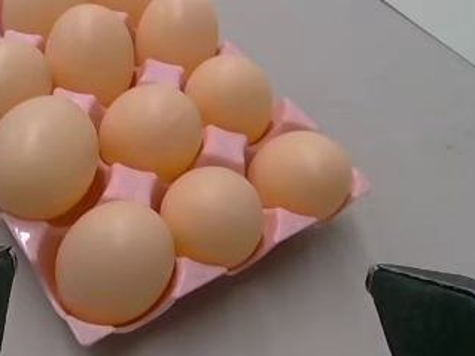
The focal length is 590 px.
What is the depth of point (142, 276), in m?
0.20
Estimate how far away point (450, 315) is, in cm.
7.9
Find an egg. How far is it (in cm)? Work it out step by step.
Position in the image: (116, 253)
Edge pixels: (115, 201), (115, 323)
Size in the image = 323 − 201 = 122 px
Real size ≈ 4.1 cm
Depth = focal length × real size ÷ size in the image = 590 × 4.1 ÷ 122 = 19.8 cm
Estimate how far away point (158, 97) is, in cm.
23.4
